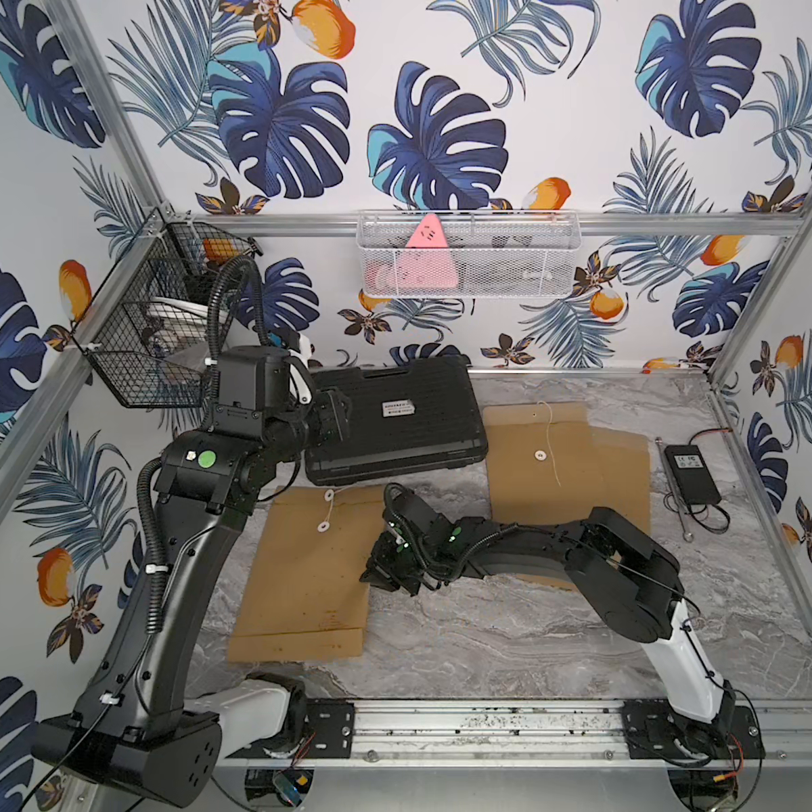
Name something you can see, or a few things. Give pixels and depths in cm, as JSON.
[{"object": "pink triangular power strip", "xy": [425, 262], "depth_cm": 93.0}]
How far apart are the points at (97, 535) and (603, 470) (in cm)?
91.5
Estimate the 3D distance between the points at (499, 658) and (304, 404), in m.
0.53
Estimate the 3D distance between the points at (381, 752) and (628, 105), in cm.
107.4
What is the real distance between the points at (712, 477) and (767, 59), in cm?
71.1
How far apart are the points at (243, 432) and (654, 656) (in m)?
0.52
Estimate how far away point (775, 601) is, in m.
0.89
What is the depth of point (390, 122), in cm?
83.0
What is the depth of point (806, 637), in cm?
85.8
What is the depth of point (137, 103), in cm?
80.8
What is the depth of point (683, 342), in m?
1.22
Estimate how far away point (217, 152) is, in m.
0.87
